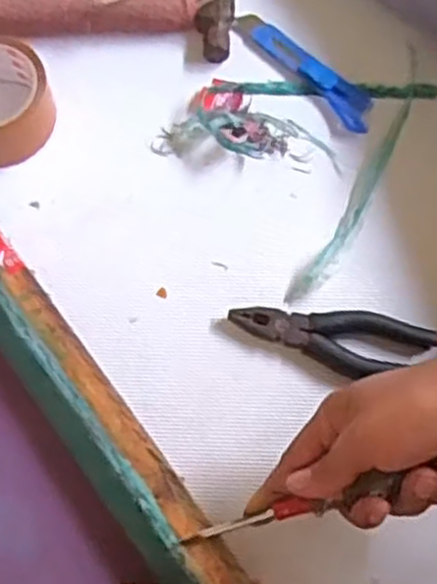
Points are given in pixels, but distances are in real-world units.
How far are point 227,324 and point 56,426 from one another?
0.14m

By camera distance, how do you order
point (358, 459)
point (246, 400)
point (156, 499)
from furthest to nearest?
point (246, 400) → point (156, 499) → point (358, 459)

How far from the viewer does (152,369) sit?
566 mm

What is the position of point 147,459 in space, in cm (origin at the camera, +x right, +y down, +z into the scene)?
(-4.7, 11.0, 51.2)

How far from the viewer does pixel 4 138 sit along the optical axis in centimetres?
59.0

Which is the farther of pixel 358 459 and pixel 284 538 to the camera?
pixel 284 538

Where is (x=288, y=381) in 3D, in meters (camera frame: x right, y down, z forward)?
(0.049, 0.064, 0.565)

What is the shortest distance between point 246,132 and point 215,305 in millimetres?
144

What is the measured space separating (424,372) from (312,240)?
187 mm

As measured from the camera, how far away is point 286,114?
630 millimetres

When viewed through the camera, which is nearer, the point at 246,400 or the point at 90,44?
the point at 246,400

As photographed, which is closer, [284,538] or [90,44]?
[284,538]

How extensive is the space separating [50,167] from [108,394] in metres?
0.20

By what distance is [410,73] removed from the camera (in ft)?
2.19

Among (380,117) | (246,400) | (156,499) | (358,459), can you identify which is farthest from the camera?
(380,117)

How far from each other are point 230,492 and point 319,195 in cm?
23.7

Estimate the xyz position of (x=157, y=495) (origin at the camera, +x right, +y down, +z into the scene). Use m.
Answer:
(-0.040, 0.131, 0.505)

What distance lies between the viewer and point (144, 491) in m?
0.50

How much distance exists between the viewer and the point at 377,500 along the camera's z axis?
0.47 meters

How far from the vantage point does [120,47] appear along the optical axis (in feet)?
2.15

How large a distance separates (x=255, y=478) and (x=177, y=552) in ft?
0.26

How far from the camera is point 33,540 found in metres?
0.52

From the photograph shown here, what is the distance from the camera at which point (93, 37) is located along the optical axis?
0.65 meters
